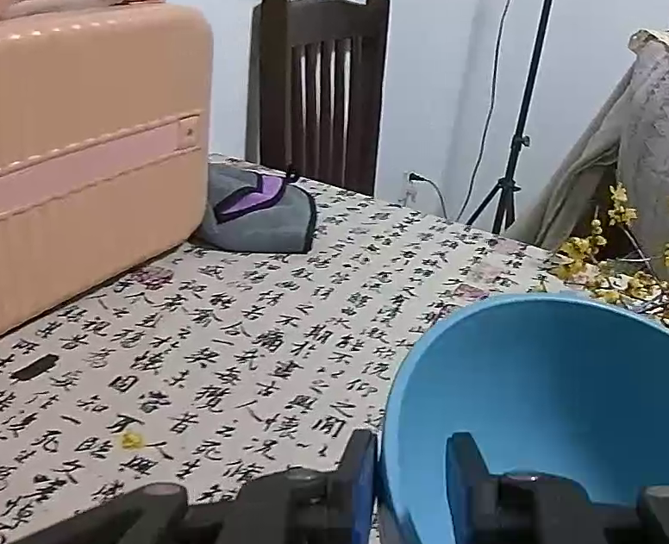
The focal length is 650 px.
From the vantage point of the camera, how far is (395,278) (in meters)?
0.647

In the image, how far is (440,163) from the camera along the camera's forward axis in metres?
1.954

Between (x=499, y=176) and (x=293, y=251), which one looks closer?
(x=293, y=251)

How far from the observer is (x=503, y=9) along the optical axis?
1.731 metres

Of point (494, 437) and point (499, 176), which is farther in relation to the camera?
point (499, 176)

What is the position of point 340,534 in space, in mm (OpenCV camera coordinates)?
(0, 42, 97)

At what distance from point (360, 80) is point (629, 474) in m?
1.120

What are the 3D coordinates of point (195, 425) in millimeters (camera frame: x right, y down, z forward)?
(-97, 104, 427)

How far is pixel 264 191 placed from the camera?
2.522 feet

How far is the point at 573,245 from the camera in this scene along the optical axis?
0.703 meters

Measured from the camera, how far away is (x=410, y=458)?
0.182m

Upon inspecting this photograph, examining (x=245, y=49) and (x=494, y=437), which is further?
(x=245, y=49)

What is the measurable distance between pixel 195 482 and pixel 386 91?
123.2 centimetres

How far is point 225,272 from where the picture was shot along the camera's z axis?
0.621 m

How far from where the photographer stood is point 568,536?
0.261 feet

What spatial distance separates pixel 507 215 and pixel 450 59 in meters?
0.501

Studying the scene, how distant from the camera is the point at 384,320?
575 millimetres

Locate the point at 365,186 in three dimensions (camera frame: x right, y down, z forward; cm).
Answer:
(6.4, -17.8, 133.8)

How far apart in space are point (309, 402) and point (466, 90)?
1.607 meters

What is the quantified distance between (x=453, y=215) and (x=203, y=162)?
4.919ft

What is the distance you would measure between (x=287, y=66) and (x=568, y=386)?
2.694 ft

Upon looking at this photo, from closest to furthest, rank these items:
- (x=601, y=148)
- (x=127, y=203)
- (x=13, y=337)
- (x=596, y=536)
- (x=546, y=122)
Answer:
(x=596, y=536) → (x=13, y=337) → (x=127, y=203) → (x=601, y=148) → (x=546, y=122)

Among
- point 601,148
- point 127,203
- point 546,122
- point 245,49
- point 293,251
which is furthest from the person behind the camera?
point 546,122
